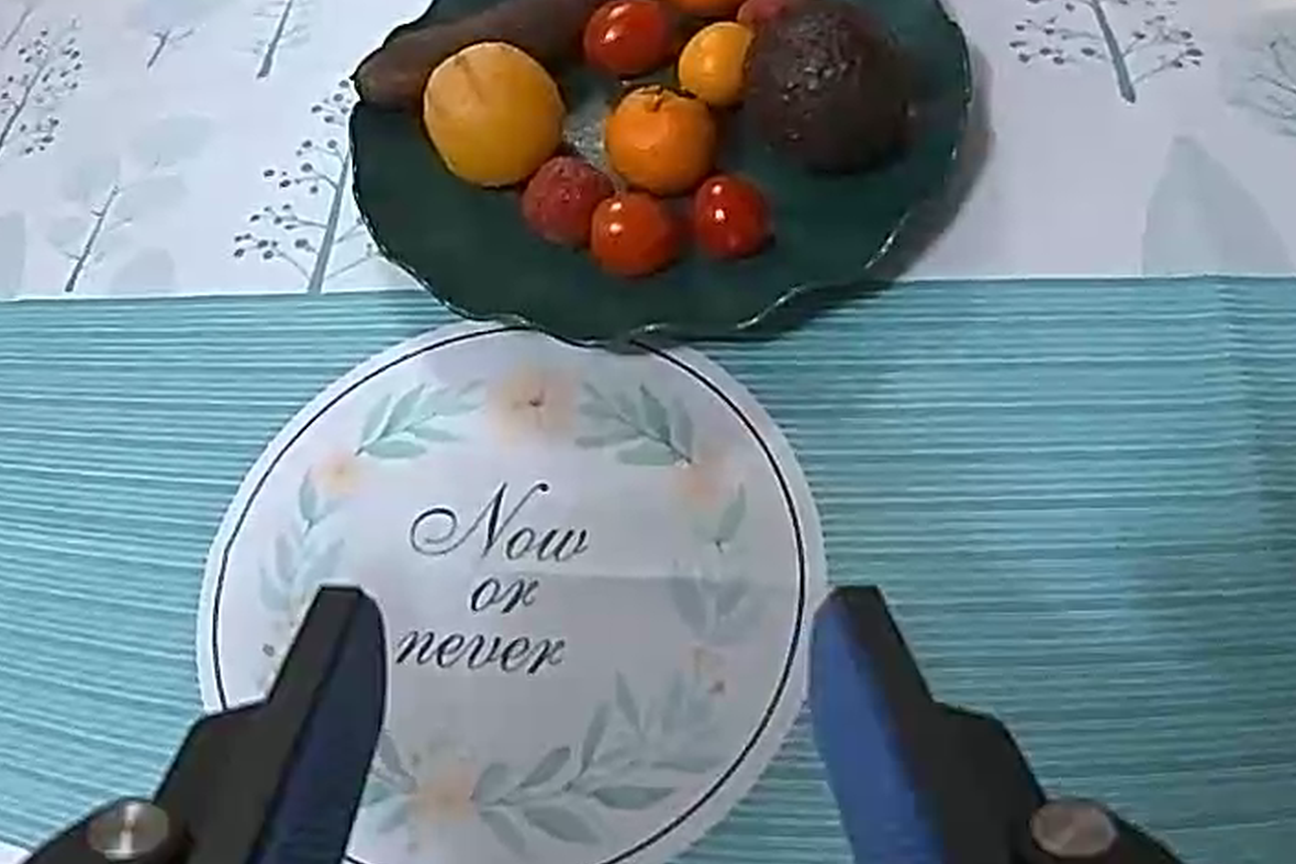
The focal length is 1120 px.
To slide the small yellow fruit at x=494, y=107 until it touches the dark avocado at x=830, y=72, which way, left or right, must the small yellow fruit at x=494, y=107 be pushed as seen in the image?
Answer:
right
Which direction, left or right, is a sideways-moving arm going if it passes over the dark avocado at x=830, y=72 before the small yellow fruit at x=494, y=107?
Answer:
left
